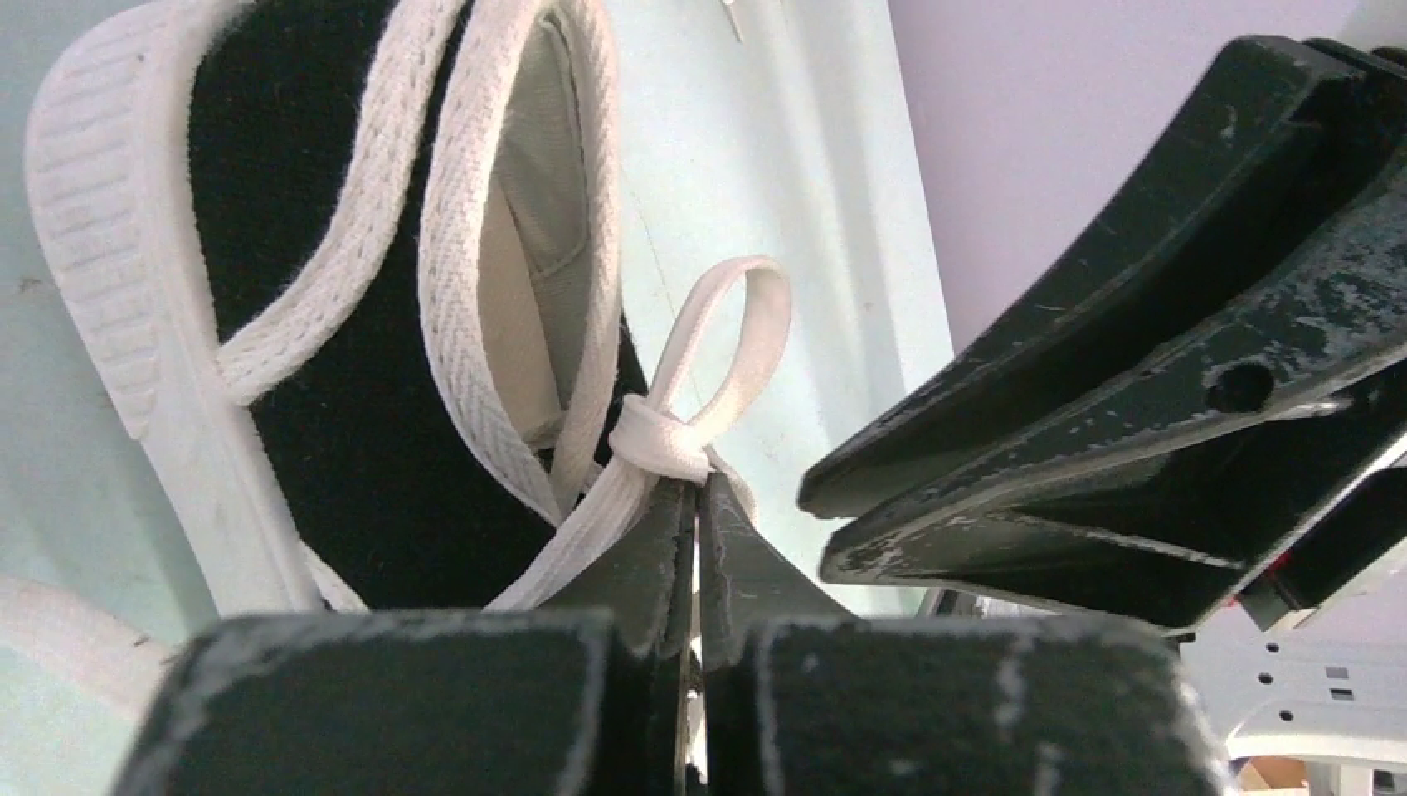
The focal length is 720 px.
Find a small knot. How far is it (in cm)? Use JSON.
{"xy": [657, 443], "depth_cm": 11.6}
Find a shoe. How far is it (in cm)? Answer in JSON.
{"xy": [319, 166], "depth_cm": 9.1}
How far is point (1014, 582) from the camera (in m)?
0.149
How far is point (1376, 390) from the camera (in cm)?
11.1
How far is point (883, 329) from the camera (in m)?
0.483
